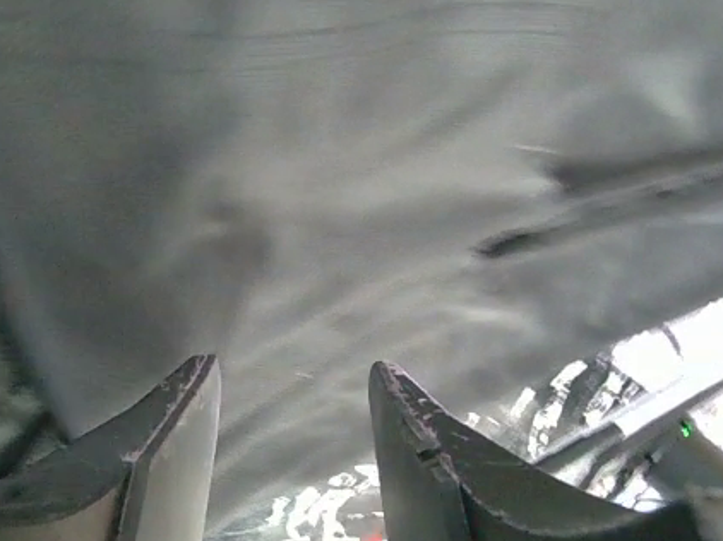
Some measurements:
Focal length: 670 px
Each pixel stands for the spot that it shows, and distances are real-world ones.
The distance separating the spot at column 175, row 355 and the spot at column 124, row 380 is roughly 1.5 centimetres.
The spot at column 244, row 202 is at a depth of 16.6 centimetres.
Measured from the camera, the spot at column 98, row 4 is 11.9 centimetres away.
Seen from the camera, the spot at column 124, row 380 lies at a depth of 17.5 centimetres.
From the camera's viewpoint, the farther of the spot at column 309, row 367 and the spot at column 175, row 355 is the spot at column 309, row 367.
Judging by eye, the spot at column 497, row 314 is 28.3 centimetres from the camera.
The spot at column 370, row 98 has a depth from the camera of 17.3 centimetres.
